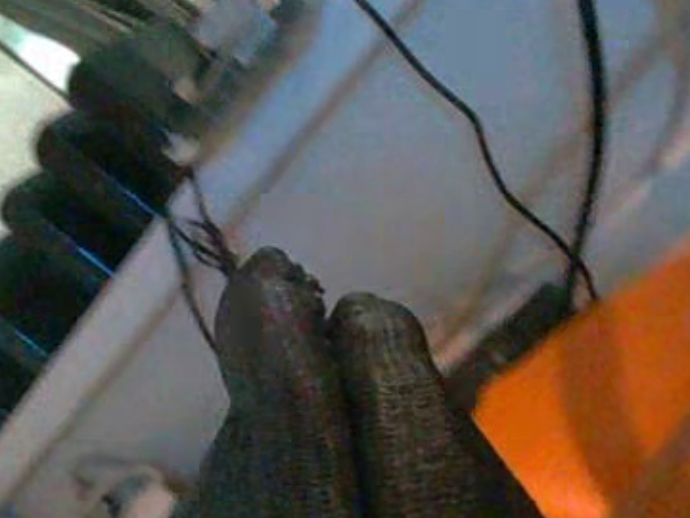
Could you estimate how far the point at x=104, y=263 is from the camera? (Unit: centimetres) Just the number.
55.9
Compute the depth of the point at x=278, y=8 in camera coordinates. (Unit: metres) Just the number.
0.364
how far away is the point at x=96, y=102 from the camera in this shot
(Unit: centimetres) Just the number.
49.2
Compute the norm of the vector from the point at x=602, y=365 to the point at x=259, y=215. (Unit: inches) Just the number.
8.5
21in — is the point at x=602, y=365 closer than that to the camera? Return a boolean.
true
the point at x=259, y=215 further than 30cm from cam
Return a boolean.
true
